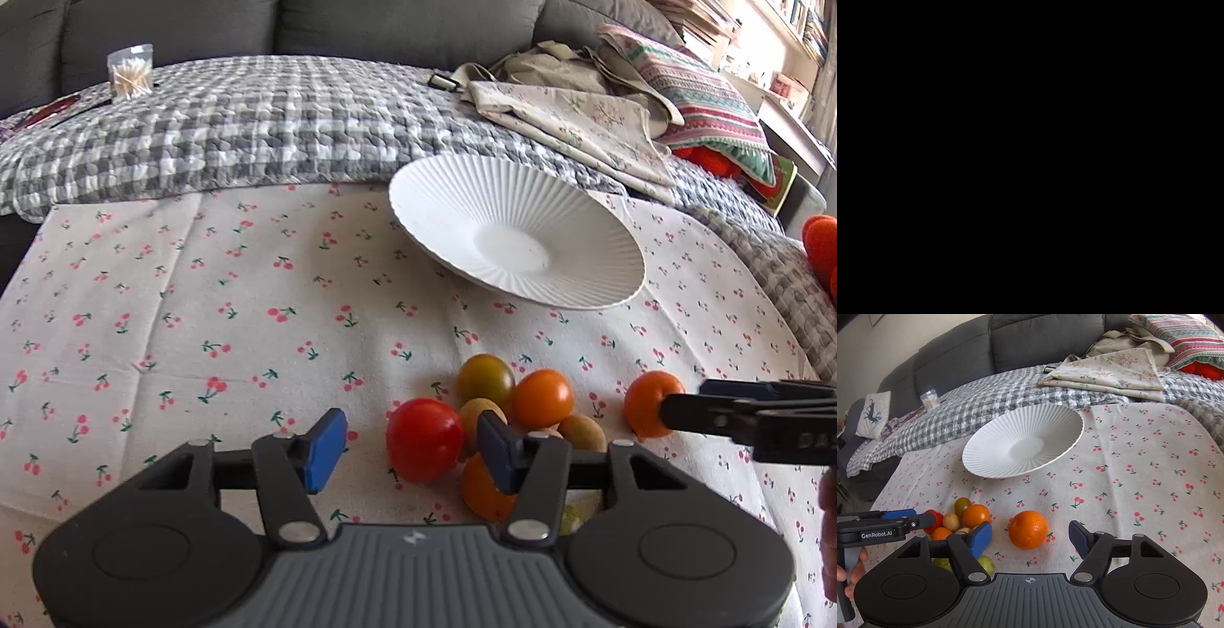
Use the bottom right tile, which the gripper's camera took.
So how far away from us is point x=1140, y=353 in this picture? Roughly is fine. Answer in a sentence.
Point x=1140, y=353 is at a depth of 34 centimetres.
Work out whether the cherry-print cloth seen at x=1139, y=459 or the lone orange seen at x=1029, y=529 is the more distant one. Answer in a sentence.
Of the two, the cherry-print cloth seen at x=1139, y=459 and the lone orange seen at x=1029, y=529, the farther is the cherry-print cloth.
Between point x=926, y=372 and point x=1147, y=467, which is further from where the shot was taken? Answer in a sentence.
Of point x=1147, y=467 and point x=926, y=372, the more distant from the viewpoint is point x=926, y=372.
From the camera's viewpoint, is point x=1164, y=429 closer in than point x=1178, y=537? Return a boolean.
false
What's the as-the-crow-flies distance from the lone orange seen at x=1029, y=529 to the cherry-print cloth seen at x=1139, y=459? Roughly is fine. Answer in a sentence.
The direct distance between the lone orange seen at x=1029, y=529 and the cherry-print cloth seen at x=1139, y=459 works out to 19 centimetres.
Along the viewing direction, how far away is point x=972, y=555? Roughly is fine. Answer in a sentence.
Along the camera's viewing axis, point x=972, y=555 is 7 centimetres out.
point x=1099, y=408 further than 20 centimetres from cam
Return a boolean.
true
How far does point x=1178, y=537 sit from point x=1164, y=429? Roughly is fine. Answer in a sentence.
Measured point to point, point x=1164, y=429 and point x=1178, y=537 are 20 centimetres apart.
